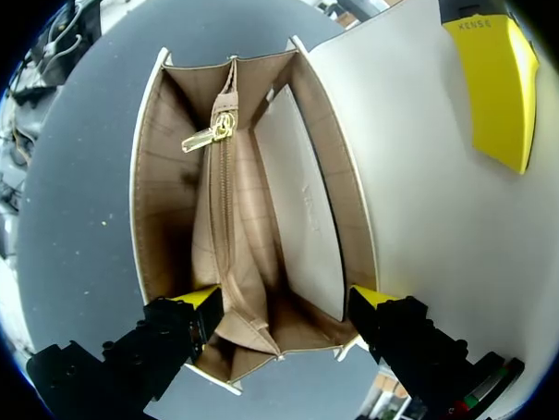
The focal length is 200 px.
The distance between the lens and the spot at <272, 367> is 19.4 cm.
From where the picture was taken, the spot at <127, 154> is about 13.8 cm away.
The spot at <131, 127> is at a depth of 13.9 cm.
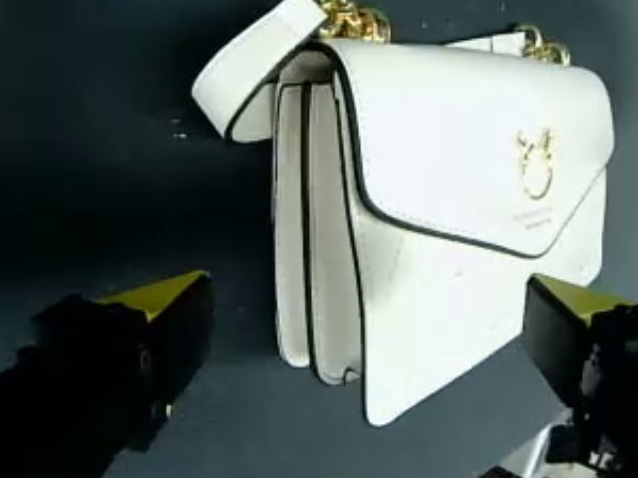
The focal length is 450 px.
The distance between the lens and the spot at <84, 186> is 14.6 cm.
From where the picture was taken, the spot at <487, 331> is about 19.8 cm away.
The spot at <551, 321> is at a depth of 9.7 cm.
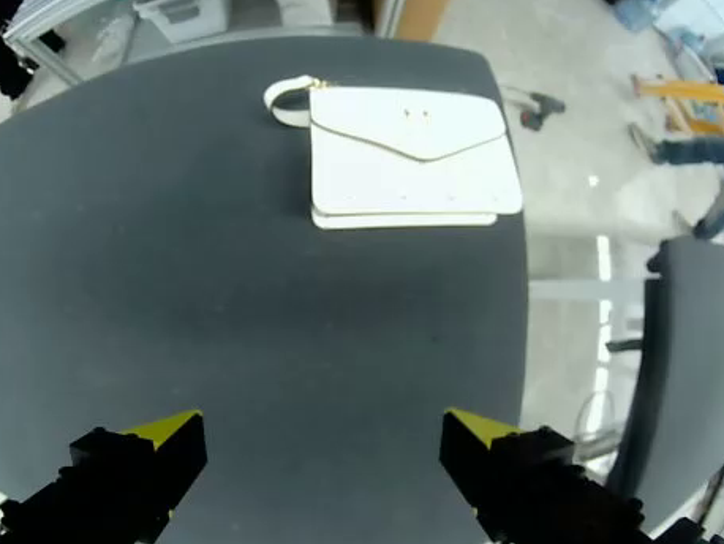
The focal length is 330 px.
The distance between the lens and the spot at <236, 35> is 95.2 cm.
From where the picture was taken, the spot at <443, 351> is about 33.4 cm away.
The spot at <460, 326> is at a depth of 33.8 cm.
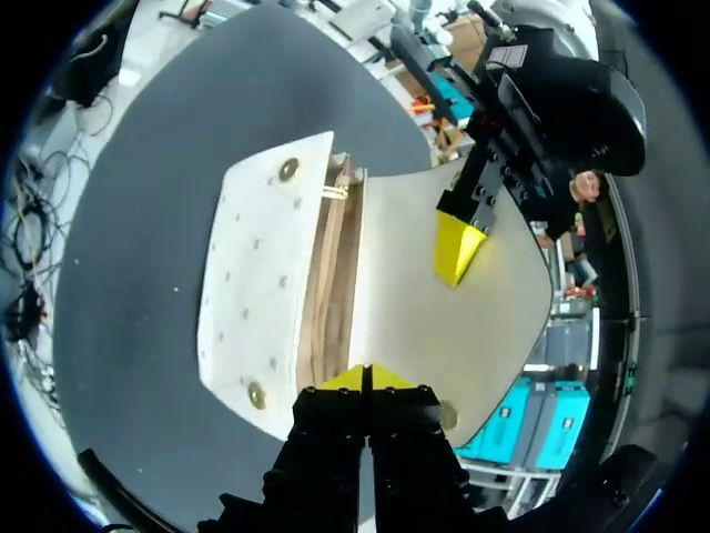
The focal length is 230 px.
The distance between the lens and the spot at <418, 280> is 15.2 cm.
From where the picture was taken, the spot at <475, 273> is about 12.9 cm away.
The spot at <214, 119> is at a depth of 19.3 cm.
